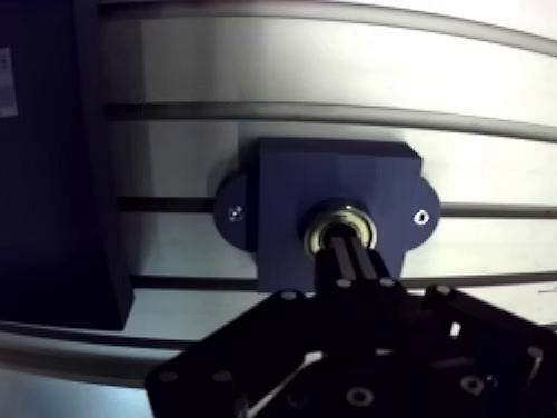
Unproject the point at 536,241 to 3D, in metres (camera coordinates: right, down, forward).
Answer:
(0.167, 0.021, 0.240)

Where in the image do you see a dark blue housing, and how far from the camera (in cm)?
(290, 178), 18.7 cm

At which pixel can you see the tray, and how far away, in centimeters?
[11, 167], 19.5 centimeters

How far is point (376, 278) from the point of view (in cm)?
14.4

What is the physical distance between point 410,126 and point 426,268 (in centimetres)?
8.7

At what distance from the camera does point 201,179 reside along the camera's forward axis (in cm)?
21.2

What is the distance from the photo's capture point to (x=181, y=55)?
185mm

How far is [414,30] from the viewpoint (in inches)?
7.22

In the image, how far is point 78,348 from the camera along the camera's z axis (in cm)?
26.2

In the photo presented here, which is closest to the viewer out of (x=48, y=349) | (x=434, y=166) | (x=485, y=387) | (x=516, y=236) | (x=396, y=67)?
(x=485, y=387)

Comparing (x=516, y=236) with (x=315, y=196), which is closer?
(x=315, y=196)

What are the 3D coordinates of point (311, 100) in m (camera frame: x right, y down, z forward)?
(0.016, -0.051, 0.197)

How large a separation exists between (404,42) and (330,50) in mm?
36

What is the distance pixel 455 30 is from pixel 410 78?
1.44 inches

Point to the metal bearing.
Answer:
(338, 226)

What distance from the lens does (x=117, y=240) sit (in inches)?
8.27

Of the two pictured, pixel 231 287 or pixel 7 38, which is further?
pixel 231 287

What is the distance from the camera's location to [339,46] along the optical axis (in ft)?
0.61

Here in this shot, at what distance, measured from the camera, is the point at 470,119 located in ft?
0.69

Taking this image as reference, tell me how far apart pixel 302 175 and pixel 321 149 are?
0.01m
